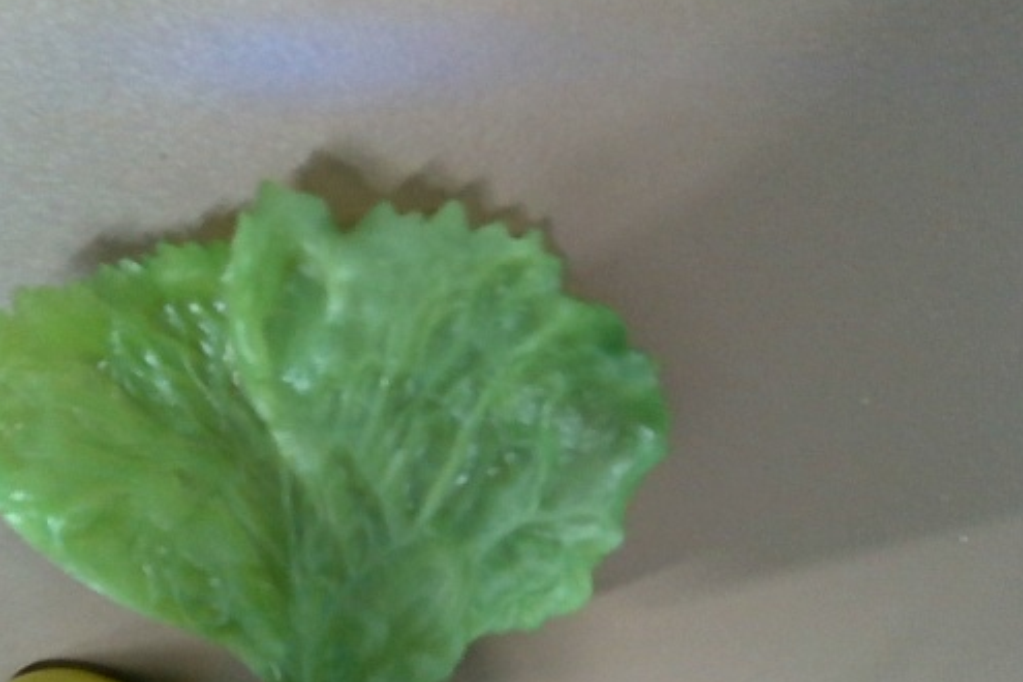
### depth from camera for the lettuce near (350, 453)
4.8 in, roughly.

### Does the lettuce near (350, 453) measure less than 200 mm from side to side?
yes

